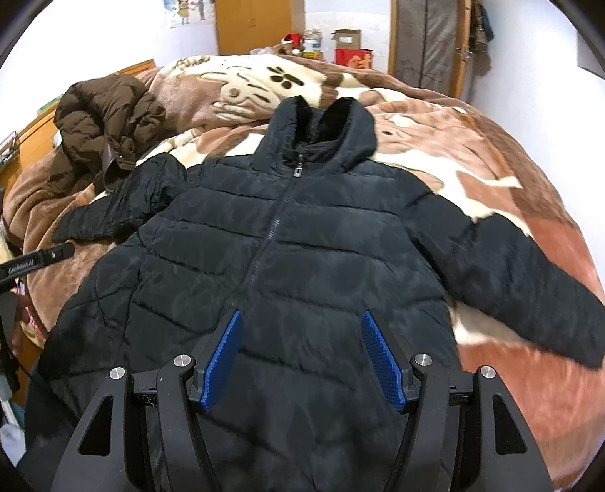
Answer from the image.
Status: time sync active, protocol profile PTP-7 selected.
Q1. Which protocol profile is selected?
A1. The selected protocol profile is PTP-7.

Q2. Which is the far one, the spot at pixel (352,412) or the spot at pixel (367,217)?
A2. the spot at pixel (367,217)

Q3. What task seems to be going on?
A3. A gripper seems to be about to handle or fold a black jacket laid out on a bed.

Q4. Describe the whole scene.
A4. A black quilted jacket is spread out on a bed covered with a brown and cream patterned blanket. A brown padded garment lies to the left, and some boxes and containers sit in the background. Two black gripper jaws with blue pads reach in from the bottom of the view.

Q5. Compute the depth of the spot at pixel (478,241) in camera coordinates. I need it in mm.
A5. 257 mm

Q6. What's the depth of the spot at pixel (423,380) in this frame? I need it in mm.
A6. 62 mm

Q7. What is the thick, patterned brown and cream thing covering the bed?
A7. A plush blanket

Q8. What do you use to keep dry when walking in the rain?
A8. An umbrella

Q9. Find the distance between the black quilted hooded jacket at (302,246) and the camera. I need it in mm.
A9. 302 mm

